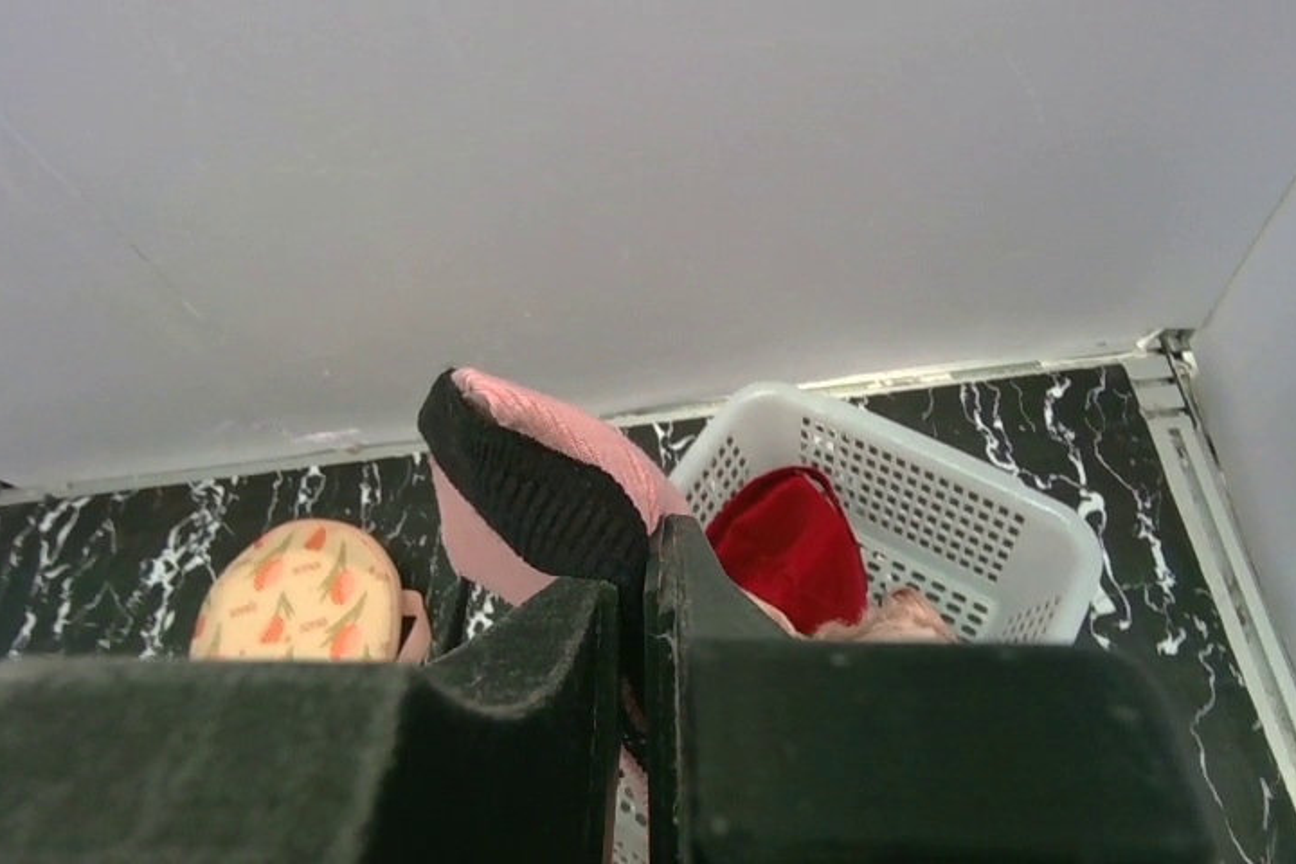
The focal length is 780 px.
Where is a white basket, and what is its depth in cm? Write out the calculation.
Pixel: (987, 522)
Opposite edges: (703, 430), (1090, 601)
Size in pixels = √((1090 - 703)² + (601 - 430)²) = 423 px
Physical size ≈ 26.3 cm
Distance from the camera = focal length · physical size / size in pixels = 780 · 26.3 / 423 = 48.5 cm
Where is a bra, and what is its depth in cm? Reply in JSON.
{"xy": [524, 476], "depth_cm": 14.3}
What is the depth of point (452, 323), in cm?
61.5
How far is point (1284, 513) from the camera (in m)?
0.54
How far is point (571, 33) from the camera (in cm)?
42.3
